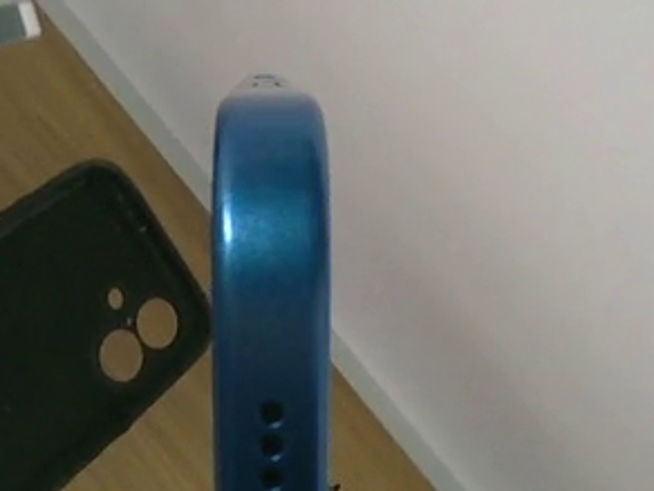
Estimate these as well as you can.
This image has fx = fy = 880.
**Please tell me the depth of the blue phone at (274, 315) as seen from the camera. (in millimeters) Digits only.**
65

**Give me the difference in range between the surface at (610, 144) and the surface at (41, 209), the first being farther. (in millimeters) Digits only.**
180

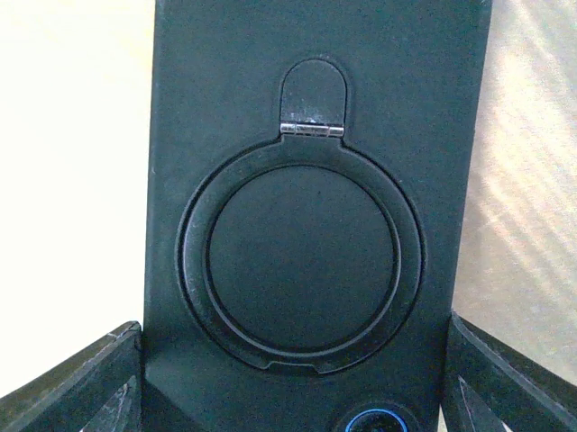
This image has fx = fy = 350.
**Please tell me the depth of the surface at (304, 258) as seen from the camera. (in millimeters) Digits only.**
83

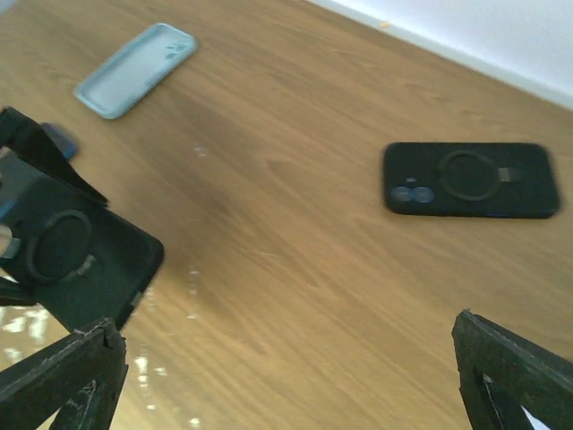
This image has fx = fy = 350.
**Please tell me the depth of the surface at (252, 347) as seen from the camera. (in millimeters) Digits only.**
287

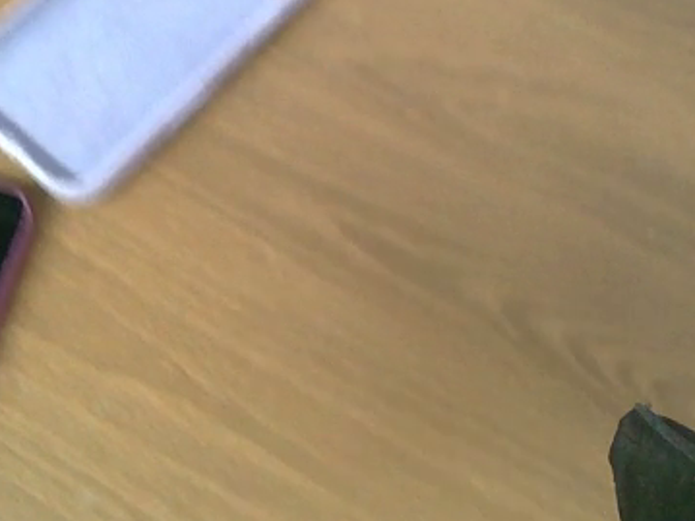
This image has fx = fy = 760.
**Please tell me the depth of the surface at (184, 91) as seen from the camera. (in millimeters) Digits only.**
262

